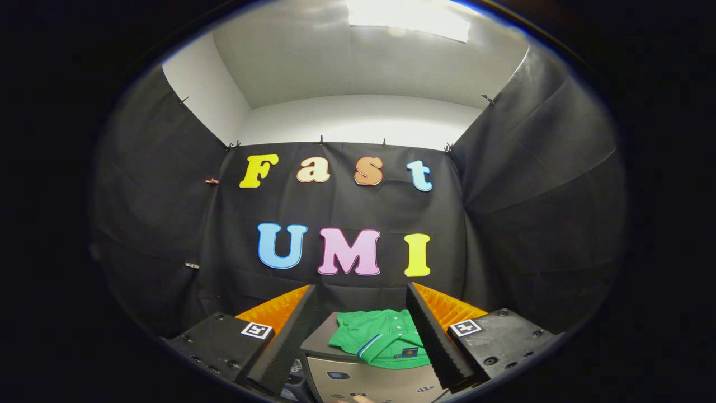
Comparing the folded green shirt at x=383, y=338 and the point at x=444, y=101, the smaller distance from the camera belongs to the folded green shirt at x=383, y=338.
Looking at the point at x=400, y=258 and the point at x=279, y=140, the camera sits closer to the point at x=400, y=258.
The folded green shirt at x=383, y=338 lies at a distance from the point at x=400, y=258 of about 0.8m.
